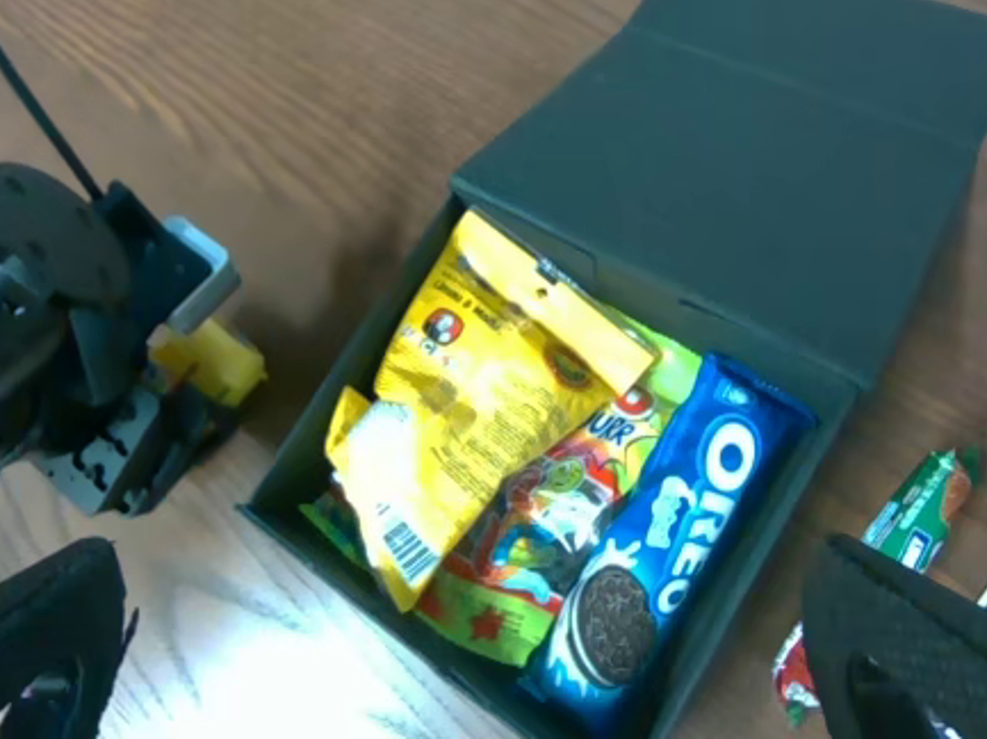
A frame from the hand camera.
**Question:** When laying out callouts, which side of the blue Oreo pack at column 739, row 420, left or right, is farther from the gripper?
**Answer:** Right.

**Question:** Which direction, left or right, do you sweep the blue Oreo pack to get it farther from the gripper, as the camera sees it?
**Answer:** Right.

